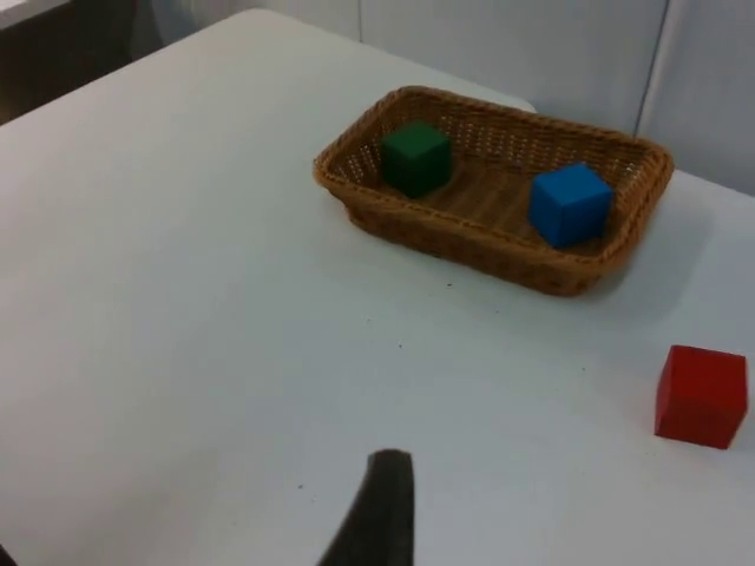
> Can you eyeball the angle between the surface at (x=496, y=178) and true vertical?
89 deg
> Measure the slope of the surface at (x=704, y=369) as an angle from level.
0 deg
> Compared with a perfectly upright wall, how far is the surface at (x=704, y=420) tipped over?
2 deg
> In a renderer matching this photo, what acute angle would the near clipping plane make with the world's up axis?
44 deg
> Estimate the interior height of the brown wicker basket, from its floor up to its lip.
55 millimeters
